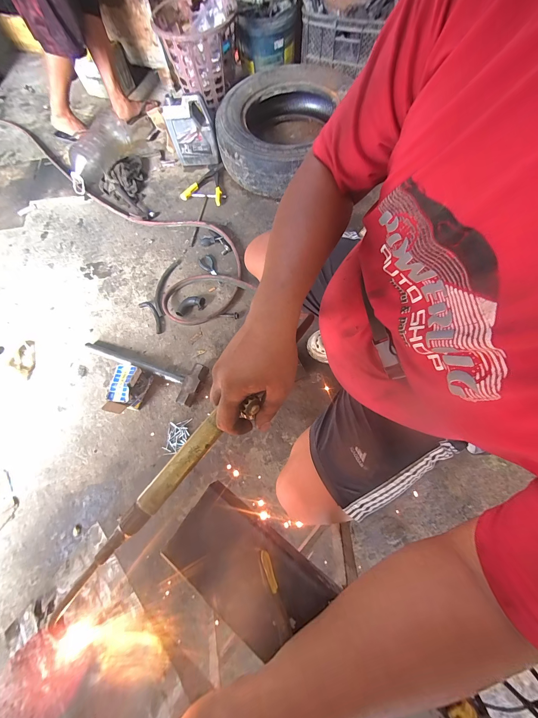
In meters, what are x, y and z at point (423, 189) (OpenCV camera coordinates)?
(0.125, -0.140, 0.211)

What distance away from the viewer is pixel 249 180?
1.084 metres

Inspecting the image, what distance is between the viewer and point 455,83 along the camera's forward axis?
171 millimetres

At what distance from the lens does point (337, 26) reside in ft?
3.803

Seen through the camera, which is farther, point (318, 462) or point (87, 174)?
point (87, 174)

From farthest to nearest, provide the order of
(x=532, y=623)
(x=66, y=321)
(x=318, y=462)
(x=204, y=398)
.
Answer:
(x=66, y=321)
(x=204, y=398)
(x=318, y=462)
(x=532, y=623)

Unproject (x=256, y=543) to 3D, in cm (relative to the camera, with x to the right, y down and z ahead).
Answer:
(-1.9, 22.8, 33.9)

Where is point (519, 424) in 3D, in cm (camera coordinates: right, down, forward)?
(18.3, 4.7, 20.2)

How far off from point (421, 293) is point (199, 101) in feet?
4.331

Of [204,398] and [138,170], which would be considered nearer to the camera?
[204,398]

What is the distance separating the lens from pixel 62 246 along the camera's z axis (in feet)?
3.564

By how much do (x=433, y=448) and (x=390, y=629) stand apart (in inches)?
11.40

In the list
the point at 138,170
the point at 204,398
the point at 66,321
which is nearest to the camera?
the point at 204,398

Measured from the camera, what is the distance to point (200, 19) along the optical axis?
110.4 cm

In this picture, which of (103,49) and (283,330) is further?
(103,49)

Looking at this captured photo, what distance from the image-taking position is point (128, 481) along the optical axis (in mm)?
832

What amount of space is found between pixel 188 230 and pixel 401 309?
3.561 feet

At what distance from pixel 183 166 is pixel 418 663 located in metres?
1.639

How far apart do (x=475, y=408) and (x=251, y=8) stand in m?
1.906

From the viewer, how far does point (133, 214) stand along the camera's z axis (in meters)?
1.083

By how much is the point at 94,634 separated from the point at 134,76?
2.181m

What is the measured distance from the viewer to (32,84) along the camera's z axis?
1307 millimetres

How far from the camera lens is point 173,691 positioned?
0.276 metres
